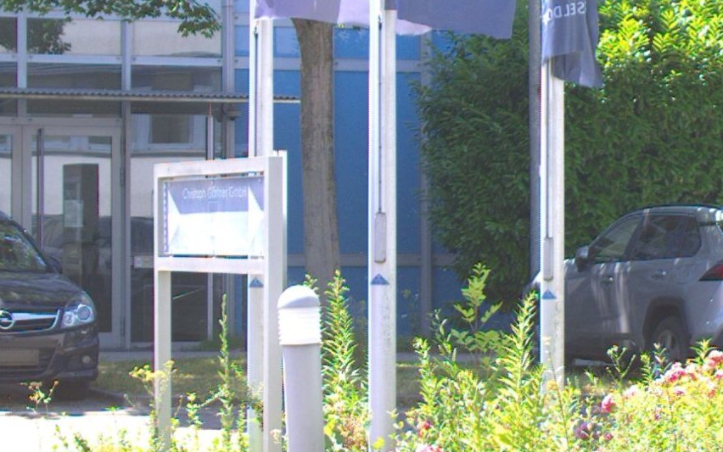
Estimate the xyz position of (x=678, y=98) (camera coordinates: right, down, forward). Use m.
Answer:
(3.27, -1.31, 29.91)

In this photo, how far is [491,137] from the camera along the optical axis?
102ft

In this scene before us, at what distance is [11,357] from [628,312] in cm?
657

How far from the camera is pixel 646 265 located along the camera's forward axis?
2549 centimetres

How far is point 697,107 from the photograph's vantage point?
98.6 feet

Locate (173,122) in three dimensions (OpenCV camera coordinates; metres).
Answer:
(-2.32, -1.27, 36.05)

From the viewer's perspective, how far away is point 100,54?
32.5 metres

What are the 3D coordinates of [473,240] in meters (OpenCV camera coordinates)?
(1.20, 0.15, 30.99)

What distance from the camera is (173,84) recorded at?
36.1 meters

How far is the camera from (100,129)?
32510 mm

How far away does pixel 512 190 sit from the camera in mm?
30415

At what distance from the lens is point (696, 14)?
30.3m

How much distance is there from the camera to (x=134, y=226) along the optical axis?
3740cm
